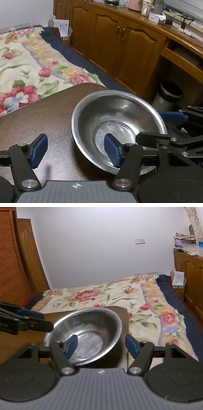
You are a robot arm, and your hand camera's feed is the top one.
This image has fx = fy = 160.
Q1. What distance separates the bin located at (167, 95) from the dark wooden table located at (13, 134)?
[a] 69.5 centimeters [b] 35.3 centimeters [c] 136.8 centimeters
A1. [c]

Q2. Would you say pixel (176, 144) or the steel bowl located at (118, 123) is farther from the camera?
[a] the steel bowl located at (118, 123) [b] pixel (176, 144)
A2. [a]

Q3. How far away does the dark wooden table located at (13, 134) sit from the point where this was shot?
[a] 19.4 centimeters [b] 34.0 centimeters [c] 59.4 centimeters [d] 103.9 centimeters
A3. [a]

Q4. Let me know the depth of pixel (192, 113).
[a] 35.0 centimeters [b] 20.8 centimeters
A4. [b]

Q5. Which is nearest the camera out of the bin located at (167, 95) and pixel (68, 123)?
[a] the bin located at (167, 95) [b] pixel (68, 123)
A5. [b]

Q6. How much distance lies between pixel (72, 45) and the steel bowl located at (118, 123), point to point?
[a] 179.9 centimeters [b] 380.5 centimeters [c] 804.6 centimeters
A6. [a]

